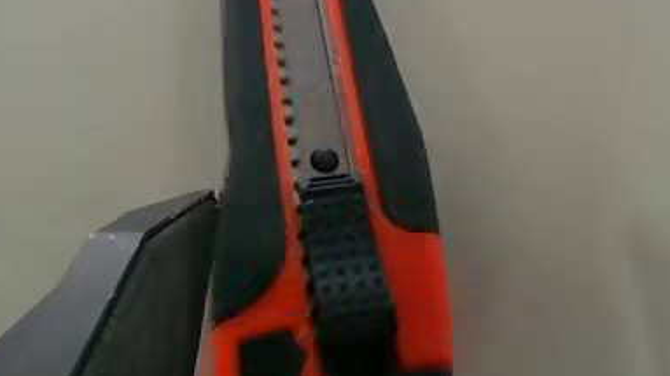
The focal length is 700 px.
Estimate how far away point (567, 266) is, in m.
0.118
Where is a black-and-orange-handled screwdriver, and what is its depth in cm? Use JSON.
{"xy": [329, 341], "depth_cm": 9.4}
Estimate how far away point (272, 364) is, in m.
0.094
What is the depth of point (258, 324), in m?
0.096
